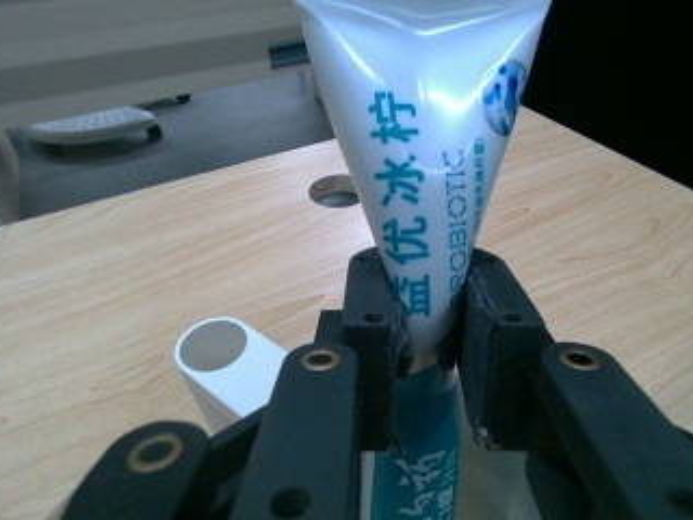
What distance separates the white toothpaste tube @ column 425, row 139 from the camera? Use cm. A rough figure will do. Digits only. 7
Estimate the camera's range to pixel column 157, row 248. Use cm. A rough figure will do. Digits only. 34
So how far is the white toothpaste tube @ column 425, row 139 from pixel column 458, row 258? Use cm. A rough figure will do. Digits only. 2
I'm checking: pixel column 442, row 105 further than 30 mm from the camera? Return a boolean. true
